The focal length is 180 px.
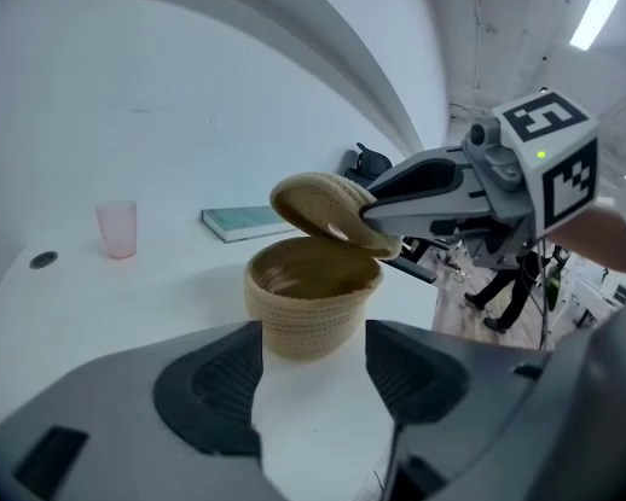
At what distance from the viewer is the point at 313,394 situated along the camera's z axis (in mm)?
171

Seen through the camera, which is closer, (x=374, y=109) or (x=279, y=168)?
(x=279, y=168)

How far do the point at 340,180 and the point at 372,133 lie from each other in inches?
46.42

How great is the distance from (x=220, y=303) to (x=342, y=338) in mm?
181

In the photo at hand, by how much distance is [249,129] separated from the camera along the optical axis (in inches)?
18.58

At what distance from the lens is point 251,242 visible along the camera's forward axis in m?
0.448

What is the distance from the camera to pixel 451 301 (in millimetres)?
1781

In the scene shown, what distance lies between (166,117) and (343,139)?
786 mm

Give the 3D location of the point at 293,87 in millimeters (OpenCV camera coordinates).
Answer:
(-73, -574, 492)

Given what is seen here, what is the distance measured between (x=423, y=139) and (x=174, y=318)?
7.528 feet

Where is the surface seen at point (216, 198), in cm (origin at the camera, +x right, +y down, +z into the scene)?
(-29.5, -15.4, 50.3)

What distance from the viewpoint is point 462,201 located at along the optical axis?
0.100m

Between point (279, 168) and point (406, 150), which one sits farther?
point (406, 150)

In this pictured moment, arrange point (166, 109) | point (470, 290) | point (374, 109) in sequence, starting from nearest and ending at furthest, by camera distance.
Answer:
1. point (166, 109)
2. point (374, 109)
3. point (470, 290)

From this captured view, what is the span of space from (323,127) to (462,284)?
2.793 meters

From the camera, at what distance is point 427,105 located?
4.224 ft

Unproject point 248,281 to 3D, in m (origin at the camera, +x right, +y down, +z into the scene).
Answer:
(-0.068, 0.034, 0.186)

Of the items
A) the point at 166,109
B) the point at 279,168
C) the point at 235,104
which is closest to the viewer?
the point at 166,109

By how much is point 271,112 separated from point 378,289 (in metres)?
0.616

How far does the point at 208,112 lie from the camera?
0.362 m

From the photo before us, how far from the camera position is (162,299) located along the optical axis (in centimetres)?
22.4

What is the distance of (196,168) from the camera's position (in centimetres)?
41.6

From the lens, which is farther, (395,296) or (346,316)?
(395,296)
